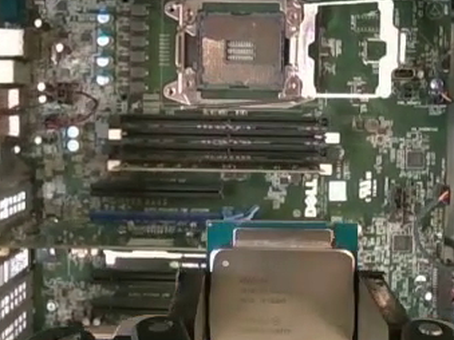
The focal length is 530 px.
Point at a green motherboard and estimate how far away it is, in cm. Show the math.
Pixel: (222, 78)
Opposite edges: (27, 120), (445, 120)
Size in pixels = 445 - 27 = 418 px
True size: about 28.5 cm
Distance = focal length * true size / size in pixels = 530 * 28.5 / 418 = 36.1 cm
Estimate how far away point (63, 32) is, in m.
0.358
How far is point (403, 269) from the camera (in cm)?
36.8
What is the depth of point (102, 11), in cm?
35.1
